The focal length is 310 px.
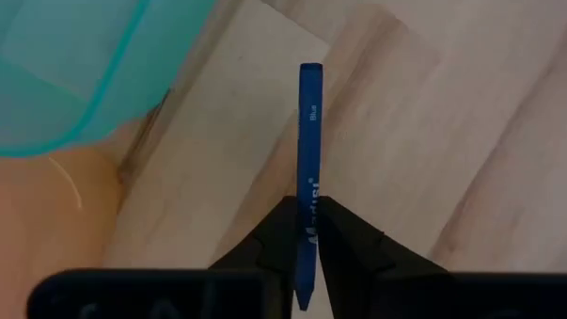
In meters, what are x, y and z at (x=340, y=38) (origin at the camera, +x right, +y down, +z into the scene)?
(0.025, -0.052, 0.130)

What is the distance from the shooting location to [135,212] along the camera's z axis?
0.424ft

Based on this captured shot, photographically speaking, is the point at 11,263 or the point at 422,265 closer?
the point at 422,265

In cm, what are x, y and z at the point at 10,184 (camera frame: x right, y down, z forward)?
(-11.0, 1.0, 12.2)

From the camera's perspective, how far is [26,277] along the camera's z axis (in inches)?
4.99

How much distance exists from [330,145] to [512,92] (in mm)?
91

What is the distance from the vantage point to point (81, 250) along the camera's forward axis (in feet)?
0.421

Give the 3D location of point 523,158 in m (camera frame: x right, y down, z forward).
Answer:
(0.117, 0.000, 0.146)

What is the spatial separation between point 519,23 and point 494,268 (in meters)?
0.118

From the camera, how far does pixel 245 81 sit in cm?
12.8

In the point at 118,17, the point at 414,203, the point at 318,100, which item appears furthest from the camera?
the point at 414,203

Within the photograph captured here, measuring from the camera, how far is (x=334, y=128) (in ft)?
0.441

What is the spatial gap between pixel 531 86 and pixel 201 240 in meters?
0.169

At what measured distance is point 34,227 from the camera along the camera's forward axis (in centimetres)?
12.5

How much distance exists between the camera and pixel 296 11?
0.127 metres

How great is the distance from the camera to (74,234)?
0.127m

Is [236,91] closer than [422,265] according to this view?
No

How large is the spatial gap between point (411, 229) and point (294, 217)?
0.083 meters

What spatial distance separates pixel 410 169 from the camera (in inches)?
5.54

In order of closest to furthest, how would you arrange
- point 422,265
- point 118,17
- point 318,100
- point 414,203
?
1. point 422,265
2. point 318,100
3. point 118,17
4. point 414,203

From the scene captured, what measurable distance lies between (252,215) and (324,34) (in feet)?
0.277

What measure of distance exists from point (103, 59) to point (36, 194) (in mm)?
62

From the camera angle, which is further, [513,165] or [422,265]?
[513,165]
